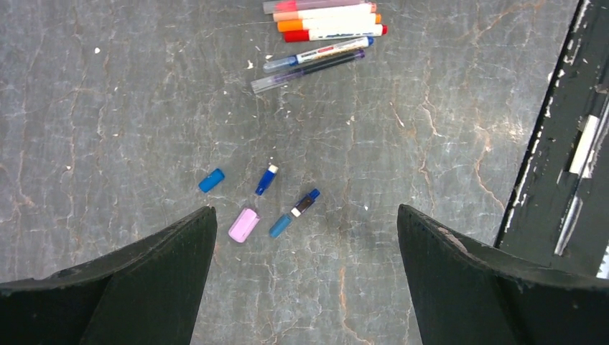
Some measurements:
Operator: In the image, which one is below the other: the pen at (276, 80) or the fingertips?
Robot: the fingertips
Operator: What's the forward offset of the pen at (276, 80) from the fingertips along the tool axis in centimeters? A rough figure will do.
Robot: 24
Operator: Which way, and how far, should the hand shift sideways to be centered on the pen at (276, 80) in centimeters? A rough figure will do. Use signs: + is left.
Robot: 4
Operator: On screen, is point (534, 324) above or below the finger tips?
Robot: below
